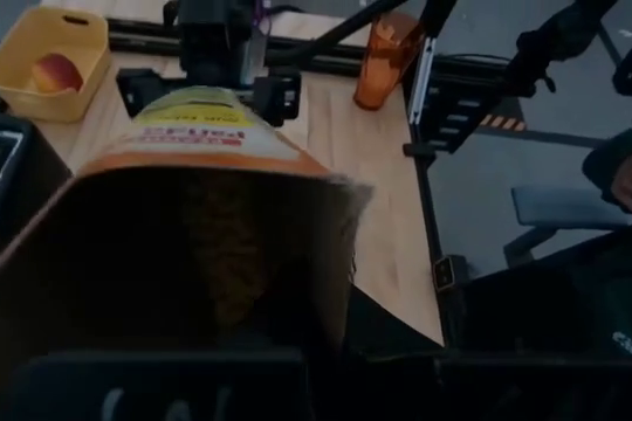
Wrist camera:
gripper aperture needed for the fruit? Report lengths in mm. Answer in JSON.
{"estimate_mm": 69}

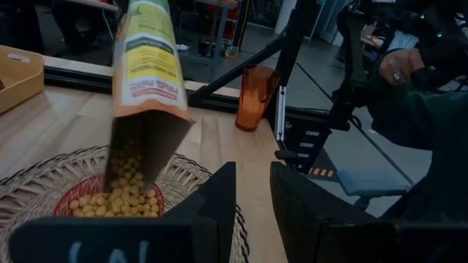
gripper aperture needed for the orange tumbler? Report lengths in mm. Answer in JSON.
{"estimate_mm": 72}

